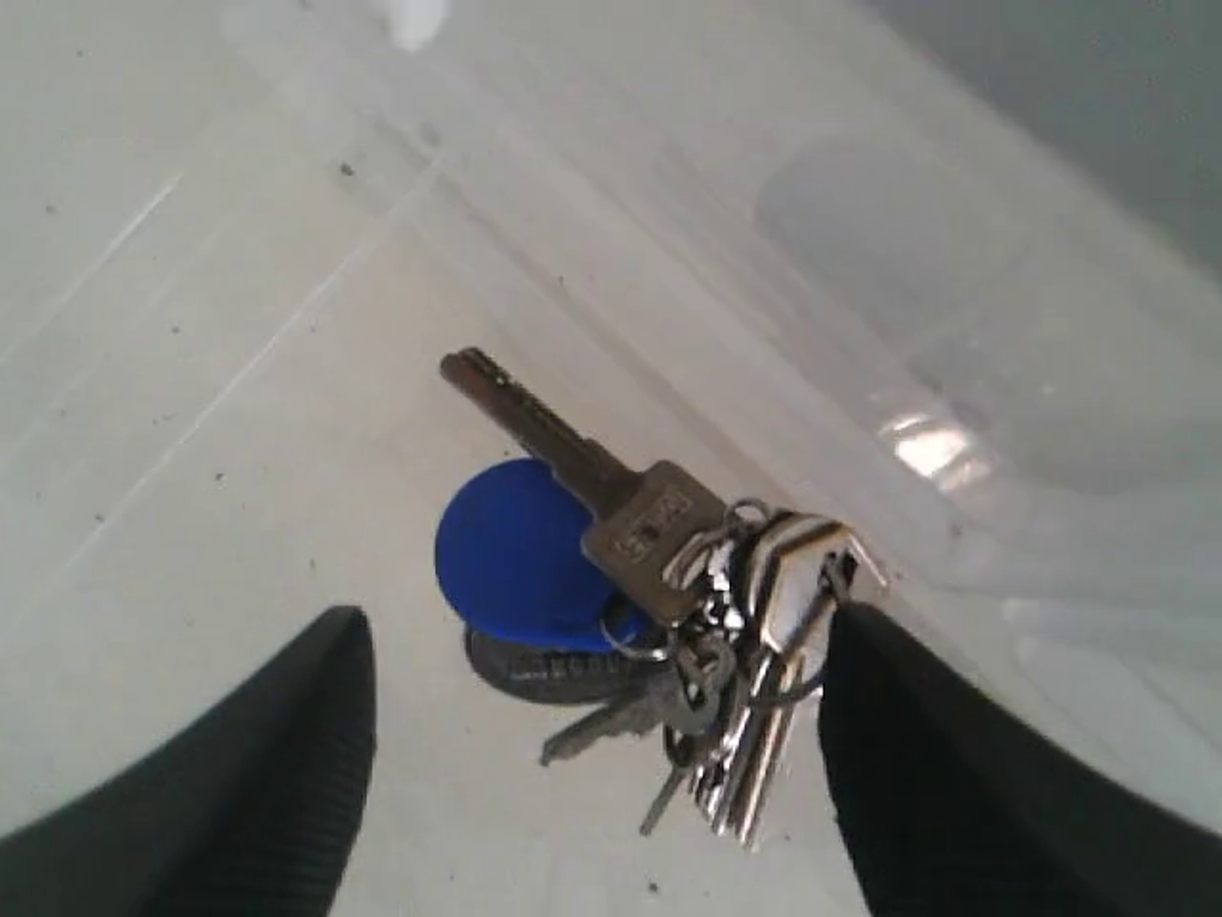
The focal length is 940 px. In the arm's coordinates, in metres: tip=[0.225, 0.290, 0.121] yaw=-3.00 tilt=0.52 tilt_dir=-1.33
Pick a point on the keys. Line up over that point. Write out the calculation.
Keys: at (659, 535)
Where the gripper would land: (610, 651)
Gap right in the picture ~ 0.008 m
Gap up in the picture ~ 0.018 m
Picture right, in the arm's axes = (cos(yaw), sin(yaw)) = (cos(-3.00), sin(-3.00)) = (-0.990, -0.141)
Picture up, in the arm's axes = (-sin(yaw), cos(yaw)) = (0.141, -0.990)
Move = gap right * picture right + gap up * picture up = 0.008 * (-0.990, -0.141) + 0.018 * (0.141, -0.990) = (-0.005, -0.019) m
Target = tip + move = (0.225, 0.290) + (-0.005, -0.019) = (0.220, 0.271) m
Distance to move = sqrt((-0.005)**2 + (-0.019)**2) = 0.01965 m
Lined up before the move (within 0.02 m)? 0.01965 < 0.02, so yes
